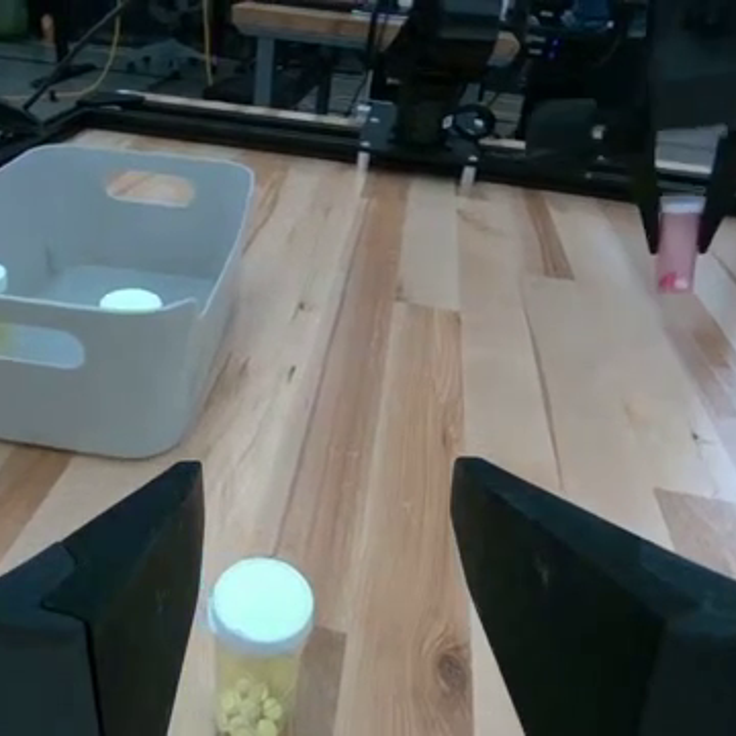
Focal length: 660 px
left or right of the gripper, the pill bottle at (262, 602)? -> Left
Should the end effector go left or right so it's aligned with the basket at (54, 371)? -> Left
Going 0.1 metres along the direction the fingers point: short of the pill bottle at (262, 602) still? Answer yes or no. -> No
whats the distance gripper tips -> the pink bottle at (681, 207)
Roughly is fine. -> Approximately 42 centimetres
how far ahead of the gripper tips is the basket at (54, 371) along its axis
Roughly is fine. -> Approximately 16 centimetres
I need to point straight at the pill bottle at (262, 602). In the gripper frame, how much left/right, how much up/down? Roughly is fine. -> Left 1 centimetre, down 7 centimetres
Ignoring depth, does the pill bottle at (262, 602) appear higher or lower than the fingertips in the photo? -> Lower
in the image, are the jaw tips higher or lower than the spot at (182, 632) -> Higher
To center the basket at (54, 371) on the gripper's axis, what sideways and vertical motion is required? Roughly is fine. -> Left 10 centimetres and down 4 centimetres
